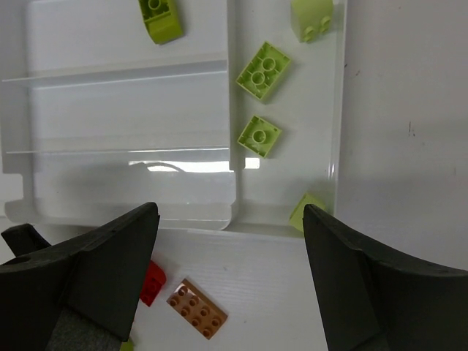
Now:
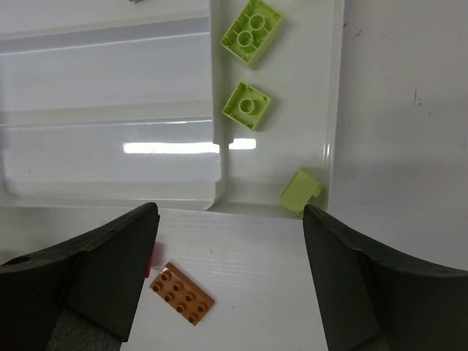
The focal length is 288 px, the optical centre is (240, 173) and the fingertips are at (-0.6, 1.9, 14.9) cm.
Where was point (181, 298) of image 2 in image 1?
[196, 313]
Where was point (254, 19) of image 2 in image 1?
[266, 61]
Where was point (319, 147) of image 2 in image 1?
[324, 172]
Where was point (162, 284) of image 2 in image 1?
[179, 299]
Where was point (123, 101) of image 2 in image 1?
[147, 130]
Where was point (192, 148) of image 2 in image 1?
[209, 174]
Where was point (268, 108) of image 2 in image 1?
[278, 138]
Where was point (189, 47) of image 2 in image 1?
[208, 84]
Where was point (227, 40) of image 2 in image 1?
[241, 79]
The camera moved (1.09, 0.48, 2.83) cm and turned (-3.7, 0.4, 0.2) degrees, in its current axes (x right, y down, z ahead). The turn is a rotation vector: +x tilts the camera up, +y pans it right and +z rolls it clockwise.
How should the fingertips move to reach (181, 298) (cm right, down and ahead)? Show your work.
Match in image 1: (196, 313)
Lens distortion: small
Corrected for the turn = (196, 313) rotated by (3.7, -0.4, -0.2) degrees = (196, 291)
Shift in x = 196 - 181 = 15 px
Pixels from centre = 196 - 240 = -44 px
Depth = (focal length * move right - pixels from centre * move ahead) / shift = (288 * 1.09 - (-44) * 2.83) / 15 = (313.92 - (-124.52)) / 15 = 438.44 / 15 = 29.2 cm
Right of the camera: about -6.1 cm
Down from the camera: about 12.9 cm
Offset = (right, down, depth) - fingertips = (-6.1, 12.9, 29.2) - (-0.6, 1.9, 14.9) = (-5.5, 11.0, 14.3) cm
If I closed now, would that point be between the fingertips? no
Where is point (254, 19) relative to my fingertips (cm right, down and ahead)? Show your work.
Match in image 1: (266, 61)
Lens distortion: small, but the shift is too small to rely on once the turn is undone
Depth by eye: about 23.8 cm
Right of the camera: about 1.2 cm
Down from the camera: about -12.9 cm
Offset = (right, down, depth) - fingertips = (1.2, -12.9, 23.8) - (-0.6, 1.9, 14.9) = (1.8, -14.8, 8.9) cm
If I closed now, would that point be between the fingertips? no
